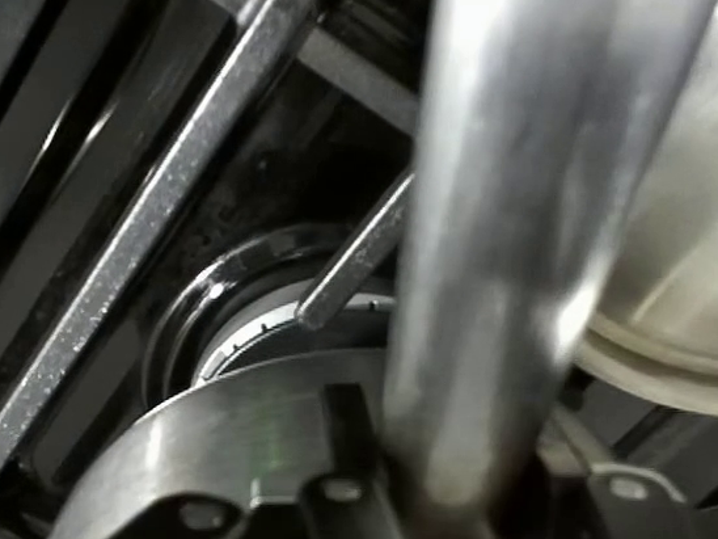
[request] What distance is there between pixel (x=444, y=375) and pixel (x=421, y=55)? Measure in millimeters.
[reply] Roughly 121 millimeters
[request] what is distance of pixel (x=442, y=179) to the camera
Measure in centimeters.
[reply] Roughly 11.2 centimeters
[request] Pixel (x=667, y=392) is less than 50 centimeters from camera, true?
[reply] Yes
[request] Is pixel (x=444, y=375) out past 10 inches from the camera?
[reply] No
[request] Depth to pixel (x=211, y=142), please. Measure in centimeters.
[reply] Roughly 22.3 centimeters
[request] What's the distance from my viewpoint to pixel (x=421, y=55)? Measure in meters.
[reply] Roughly 0.231 meters
